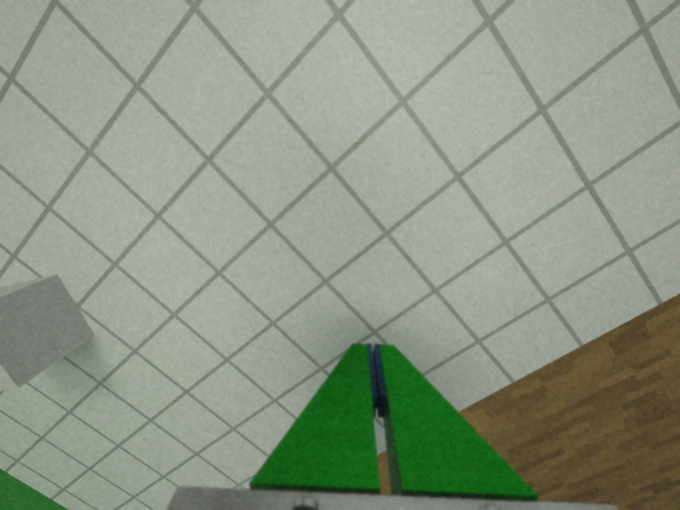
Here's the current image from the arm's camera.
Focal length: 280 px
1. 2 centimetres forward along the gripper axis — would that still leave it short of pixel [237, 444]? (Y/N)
Y
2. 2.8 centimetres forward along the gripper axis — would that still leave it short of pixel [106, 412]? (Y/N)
Y
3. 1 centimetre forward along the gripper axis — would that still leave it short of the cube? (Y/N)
Y
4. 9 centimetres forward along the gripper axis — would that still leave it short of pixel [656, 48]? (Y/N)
N
